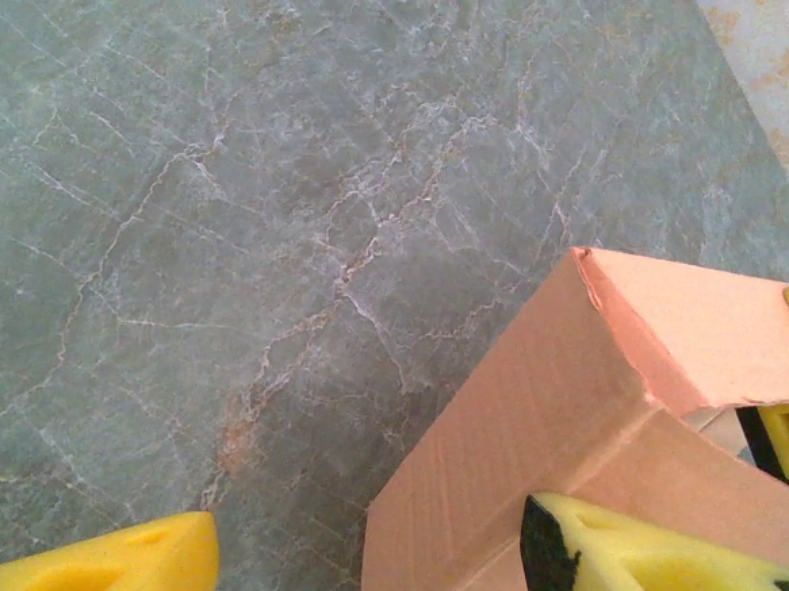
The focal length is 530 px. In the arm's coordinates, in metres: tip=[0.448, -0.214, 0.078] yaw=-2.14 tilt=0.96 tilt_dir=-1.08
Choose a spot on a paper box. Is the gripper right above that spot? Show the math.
Paper box: at (628, 352)
Going straight down, the gripper lands at: (239, 520)
Gap right in the picture ≈ 0.030 m
Gap up in the picture ≈ 0.027 m
Picture right, in the arm's axes = (cos(yaw), sin(yaw)) = (cos(-2.14), sin(-2.14)) = (-0.539, -0.842)
Picture up, in the arm's axes = (-sin(yaw), cos(yaw)) = (0.842, -0.539)
Move = gap right × picture right + gap up × picture up = 0.030 × (-0.539, -0.842) + 0.027 × (0.842, -0.539) = (0.007, -0.040) m
Goal = tip + move = (0.448, -0.214) + (0.007, -0.040) = (0.455, -0.254) m
Distance to move = √(0.007² + (-0.040)²) = 0.041 m
Lined up (within 0.02 m)? 0.041 ≥ 0.02, so no
